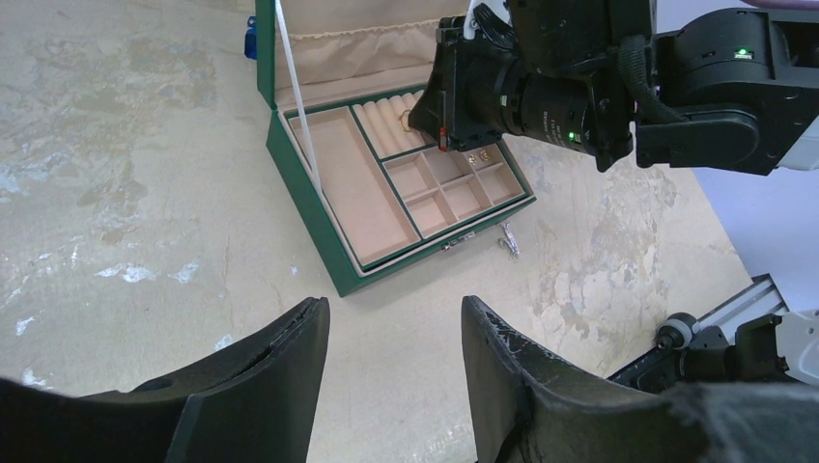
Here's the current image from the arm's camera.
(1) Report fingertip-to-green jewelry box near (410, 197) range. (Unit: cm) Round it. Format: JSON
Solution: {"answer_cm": 25}
